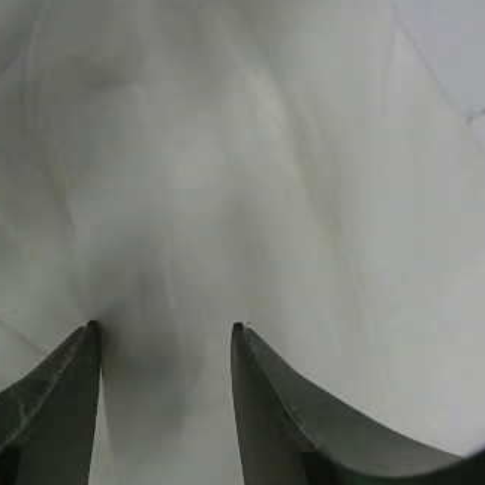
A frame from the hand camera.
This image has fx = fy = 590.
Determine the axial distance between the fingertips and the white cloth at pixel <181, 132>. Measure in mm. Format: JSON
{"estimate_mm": 63}
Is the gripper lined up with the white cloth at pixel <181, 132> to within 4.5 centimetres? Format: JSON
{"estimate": true}
